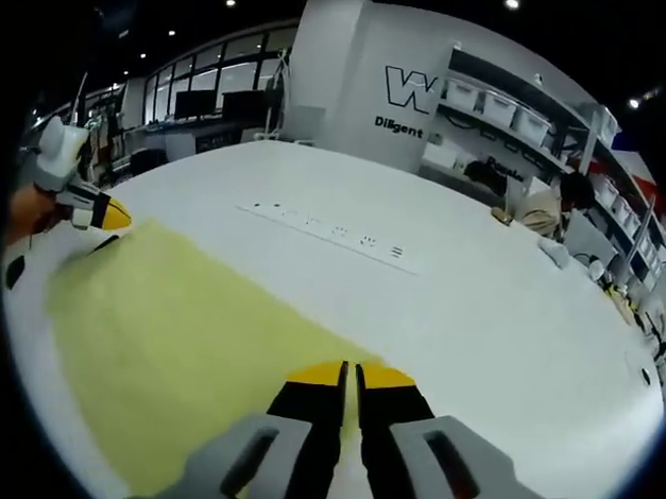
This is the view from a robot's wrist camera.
Given the spot at <483, 330> and the spot at <437, 126>, return the one farther from the camera. Reply in plain English.
The spot at <437, 126>.
So how far away from us is the spot at <480, 241> in this picture? Reply in plain English.
I'd say 15.5 inches.
Find the distance between the spot at <356, 84> and the spot at <370, 371>. Reply in plain English.
About 103.8 inches apart.
